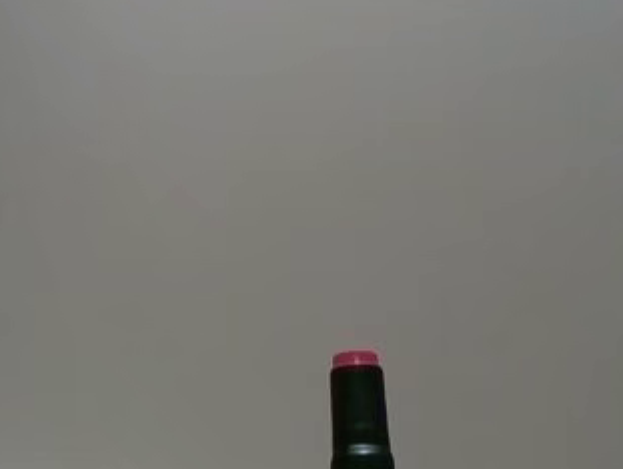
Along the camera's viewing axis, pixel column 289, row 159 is 53 cm out.
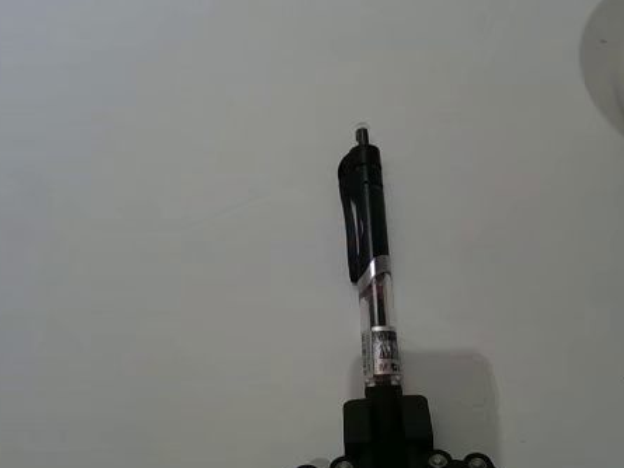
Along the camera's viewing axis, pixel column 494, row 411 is 18 cm out.
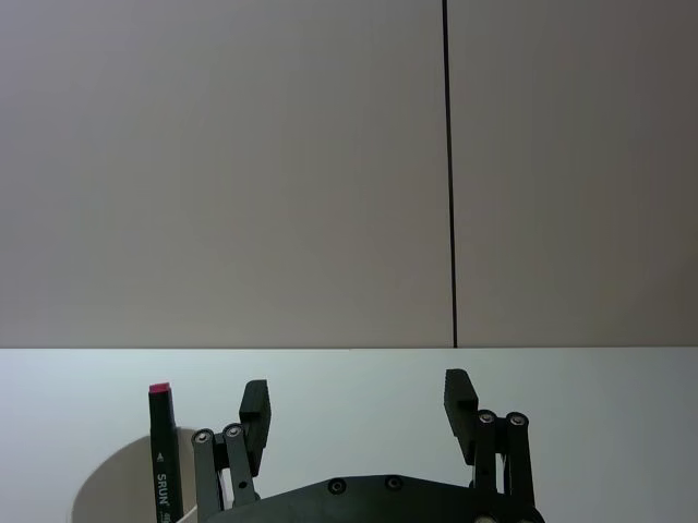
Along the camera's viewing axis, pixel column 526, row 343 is 52 cm out.
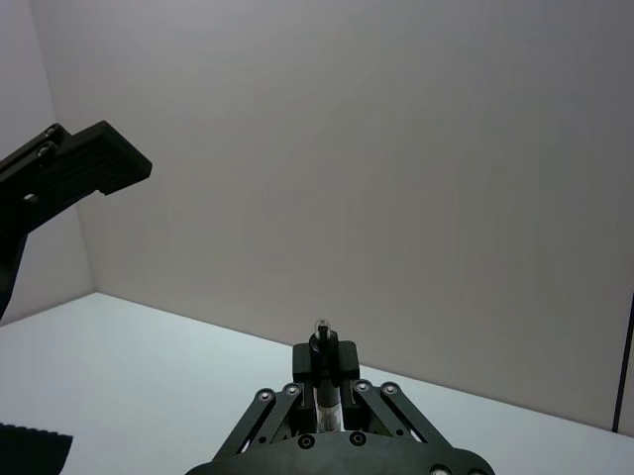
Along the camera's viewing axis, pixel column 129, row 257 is 79 cm out.
